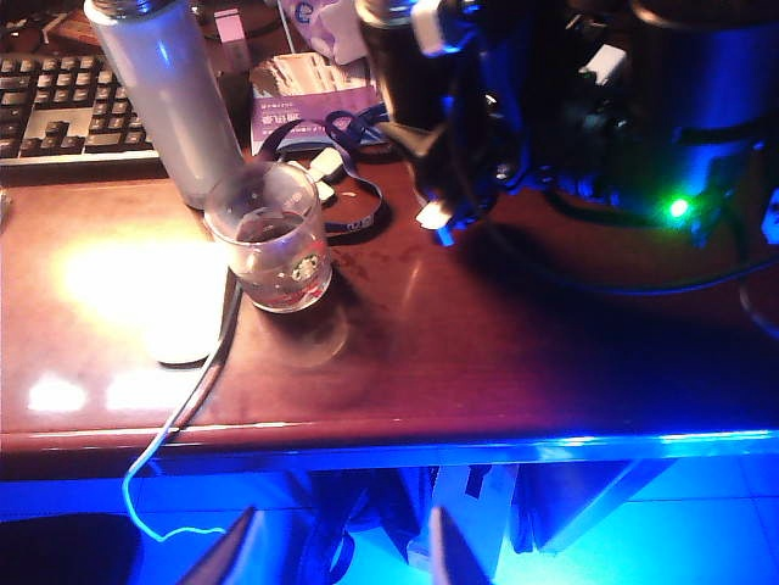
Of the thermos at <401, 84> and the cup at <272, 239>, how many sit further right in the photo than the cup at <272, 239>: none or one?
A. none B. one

B

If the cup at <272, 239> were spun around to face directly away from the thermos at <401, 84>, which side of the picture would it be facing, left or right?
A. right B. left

B

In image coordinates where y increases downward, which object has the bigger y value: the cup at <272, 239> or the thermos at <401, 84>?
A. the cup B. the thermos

A

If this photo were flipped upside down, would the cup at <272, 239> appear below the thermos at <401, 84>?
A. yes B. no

B

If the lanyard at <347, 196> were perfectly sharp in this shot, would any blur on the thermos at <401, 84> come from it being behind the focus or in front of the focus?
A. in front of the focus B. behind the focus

A

